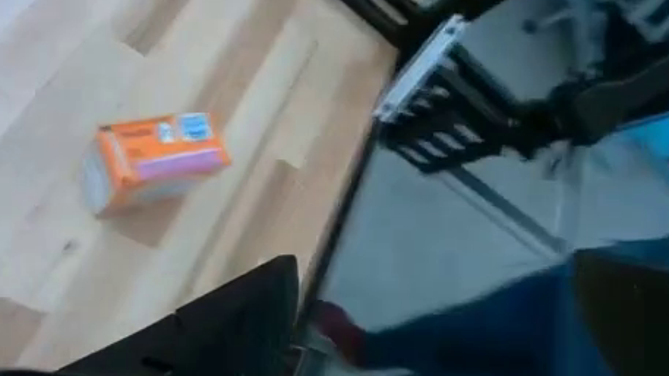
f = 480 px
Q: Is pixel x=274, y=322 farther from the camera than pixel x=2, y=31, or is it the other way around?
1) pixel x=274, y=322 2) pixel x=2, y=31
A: 2) pixel x=2, y=31
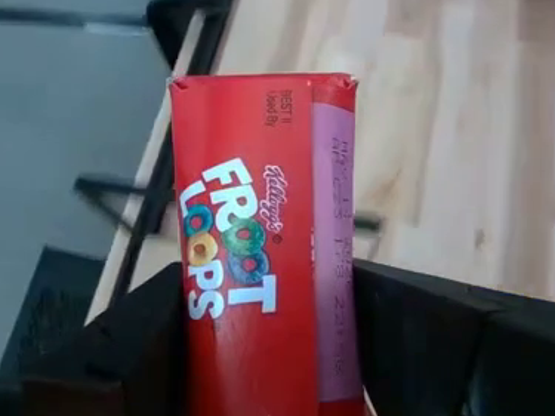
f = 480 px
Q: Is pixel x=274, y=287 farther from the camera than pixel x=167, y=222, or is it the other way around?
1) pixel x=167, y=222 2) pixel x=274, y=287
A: 1) pixel x=167, y=222
